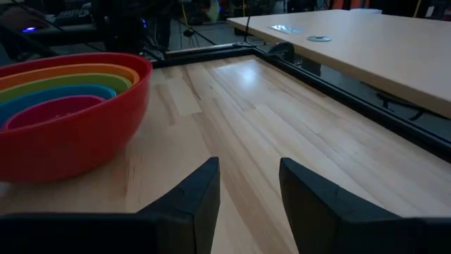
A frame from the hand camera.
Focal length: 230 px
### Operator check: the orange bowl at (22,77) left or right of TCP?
left

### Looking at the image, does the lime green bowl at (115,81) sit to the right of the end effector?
No.

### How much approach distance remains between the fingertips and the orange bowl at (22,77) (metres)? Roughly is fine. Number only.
0.25

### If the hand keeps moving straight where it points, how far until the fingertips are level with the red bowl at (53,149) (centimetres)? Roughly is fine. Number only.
10

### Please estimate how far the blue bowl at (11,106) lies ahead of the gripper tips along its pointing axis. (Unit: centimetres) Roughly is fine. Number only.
21

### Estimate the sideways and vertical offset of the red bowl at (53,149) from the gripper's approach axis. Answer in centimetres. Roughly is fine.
left: 18, down: 4

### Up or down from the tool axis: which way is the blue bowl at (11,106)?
down

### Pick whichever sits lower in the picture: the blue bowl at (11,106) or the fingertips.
The fingertips.

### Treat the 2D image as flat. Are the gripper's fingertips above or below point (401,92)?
Below.

